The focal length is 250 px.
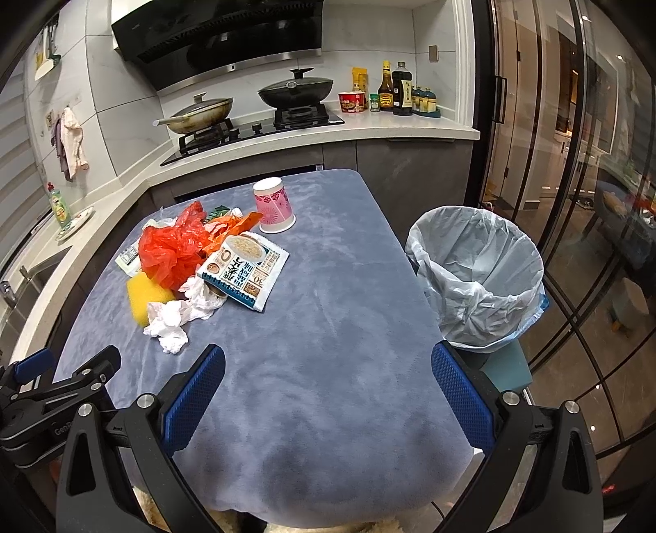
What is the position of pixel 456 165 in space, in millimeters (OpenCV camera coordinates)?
(525, -456, 890)

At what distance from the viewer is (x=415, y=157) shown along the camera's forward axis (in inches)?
33.73

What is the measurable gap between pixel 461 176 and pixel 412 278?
2.824 feet

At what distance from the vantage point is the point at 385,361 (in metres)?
0.25

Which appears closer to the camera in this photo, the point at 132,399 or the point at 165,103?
the point at 132,399

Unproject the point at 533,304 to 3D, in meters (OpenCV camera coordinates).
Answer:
(0.334, 0.047, 0.316)

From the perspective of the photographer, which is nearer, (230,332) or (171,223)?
(230,332)

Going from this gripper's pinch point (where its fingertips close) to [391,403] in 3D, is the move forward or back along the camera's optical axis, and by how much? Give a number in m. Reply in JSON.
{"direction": "forward", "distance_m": 0.089}

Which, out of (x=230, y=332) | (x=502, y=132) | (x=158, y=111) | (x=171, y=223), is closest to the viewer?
(x=230, y=332)

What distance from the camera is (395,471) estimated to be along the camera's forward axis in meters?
0.17

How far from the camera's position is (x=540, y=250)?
643mm

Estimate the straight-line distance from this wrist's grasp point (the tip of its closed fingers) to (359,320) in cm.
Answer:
16.9

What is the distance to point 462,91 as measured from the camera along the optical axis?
740mm

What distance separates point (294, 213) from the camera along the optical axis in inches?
19.07

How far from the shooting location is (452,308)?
319mm

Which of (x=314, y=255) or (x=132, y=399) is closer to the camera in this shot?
(x=132, y=399)

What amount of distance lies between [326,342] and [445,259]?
0.36 m

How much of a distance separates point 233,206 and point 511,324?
1.970 ft

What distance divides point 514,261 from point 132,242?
89.9cm

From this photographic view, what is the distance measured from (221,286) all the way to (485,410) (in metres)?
0.30

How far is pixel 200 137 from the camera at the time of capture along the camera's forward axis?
927 mm

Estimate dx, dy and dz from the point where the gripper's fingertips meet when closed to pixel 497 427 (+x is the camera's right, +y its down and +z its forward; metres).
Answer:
(0.051, 0.010, -0.074)

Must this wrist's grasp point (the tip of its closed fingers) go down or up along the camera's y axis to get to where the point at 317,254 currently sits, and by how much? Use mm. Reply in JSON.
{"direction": "up", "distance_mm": 69}

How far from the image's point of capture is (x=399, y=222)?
1.06 m

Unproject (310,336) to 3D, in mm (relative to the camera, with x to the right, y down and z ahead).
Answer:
(-22, 70, 284)

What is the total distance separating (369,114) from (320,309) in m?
1.04

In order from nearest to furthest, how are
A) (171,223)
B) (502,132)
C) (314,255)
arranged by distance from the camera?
(314,255) → (171,223) → (502,132)
